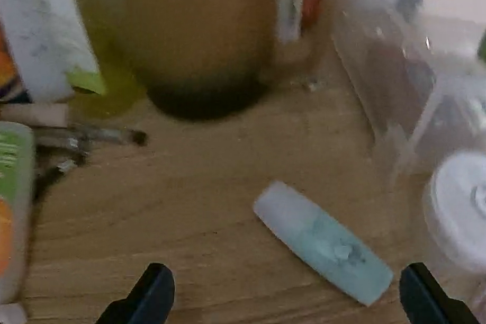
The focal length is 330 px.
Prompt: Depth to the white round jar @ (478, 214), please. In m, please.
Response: 0.132

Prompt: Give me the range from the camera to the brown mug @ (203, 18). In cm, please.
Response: 13.2

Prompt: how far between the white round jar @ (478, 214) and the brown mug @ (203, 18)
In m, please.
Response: 0.155

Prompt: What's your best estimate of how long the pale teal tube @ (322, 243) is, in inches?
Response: 2.8

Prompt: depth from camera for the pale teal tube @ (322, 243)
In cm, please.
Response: 13.8

